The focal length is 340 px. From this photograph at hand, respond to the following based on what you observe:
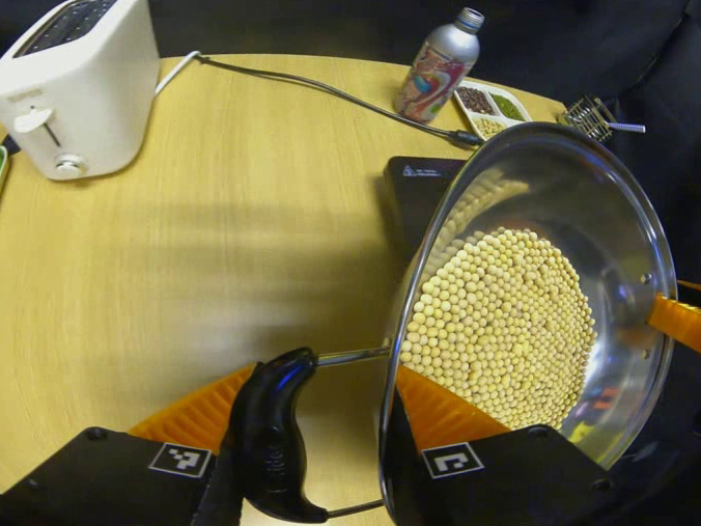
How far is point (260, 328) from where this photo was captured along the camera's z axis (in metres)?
0.203

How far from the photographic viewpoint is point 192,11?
23.2cm

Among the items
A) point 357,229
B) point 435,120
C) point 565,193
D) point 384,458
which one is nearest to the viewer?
point 384,458

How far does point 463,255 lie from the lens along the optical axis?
0.192m

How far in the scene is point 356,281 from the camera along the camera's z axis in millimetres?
232

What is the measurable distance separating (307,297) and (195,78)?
0.261m

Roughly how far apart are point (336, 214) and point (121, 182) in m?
0.171

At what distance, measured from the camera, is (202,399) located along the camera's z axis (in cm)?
10.4

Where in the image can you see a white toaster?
[75,85]

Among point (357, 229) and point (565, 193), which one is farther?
point (357, 229)

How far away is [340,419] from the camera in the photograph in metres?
0.198

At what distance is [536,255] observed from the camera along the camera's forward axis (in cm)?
20.8

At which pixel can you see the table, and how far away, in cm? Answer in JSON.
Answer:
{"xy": [162, 246], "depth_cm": 19.9}

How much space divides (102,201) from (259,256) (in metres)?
0.133

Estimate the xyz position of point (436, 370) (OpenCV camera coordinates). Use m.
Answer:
(0.046, 0.066, 0.166)

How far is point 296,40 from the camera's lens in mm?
309

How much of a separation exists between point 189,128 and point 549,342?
13.26 inches

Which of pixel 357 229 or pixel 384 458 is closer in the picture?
pixel 384 458

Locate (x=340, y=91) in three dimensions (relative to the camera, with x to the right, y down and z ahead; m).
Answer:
(-0.007, -0.191, 0.287)
